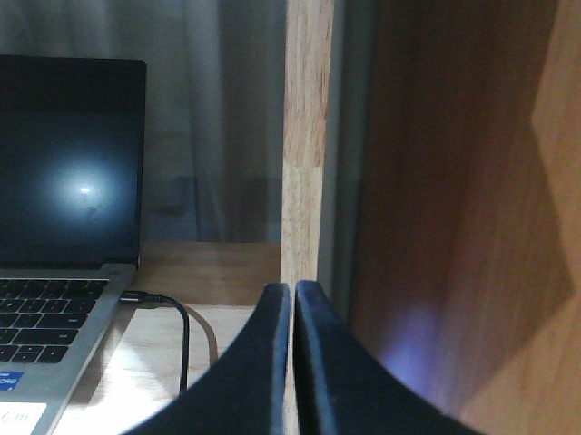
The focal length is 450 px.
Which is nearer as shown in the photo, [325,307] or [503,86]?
[325,307]

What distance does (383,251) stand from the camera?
611mm

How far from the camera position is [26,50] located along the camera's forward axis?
20.97 inches

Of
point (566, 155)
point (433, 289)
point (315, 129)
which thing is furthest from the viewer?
point (433, 289)

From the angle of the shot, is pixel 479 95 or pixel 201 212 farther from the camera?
pixel 201 212

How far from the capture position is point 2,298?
0.404 m

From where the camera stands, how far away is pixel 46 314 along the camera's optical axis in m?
0.384

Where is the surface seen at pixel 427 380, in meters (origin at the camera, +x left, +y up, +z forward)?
(-0.151, -0.197, 0.503)

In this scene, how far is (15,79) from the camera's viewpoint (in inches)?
18.34

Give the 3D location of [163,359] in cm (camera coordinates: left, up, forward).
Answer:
(9.9, -12.3, 35.4)

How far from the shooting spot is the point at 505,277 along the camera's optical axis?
0.345m

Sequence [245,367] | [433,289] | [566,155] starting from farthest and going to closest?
1. [433,289]
2. [566,155]
3. [245,367]

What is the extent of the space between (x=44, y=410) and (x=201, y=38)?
42.6 cm

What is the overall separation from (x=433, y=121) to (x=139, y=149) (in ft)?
1.014

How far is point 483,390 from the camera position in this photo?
1.267 feet

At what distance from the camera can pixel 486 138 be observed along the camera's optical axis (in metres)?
0.367

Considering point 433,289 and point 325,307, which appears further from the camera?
point 433,289

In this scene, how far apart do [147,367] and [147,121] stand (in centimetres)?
32.1

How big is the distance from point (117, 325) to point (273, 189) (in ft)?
0.986

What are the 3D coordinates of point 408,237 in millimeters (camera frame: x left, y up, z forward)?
(-136, -40, 517)

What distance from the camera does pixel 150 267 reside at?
491mm

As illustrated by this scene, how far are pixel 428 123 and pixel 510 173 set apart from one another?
145 millimetres

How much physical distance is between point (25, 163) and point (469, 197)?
43.4cm
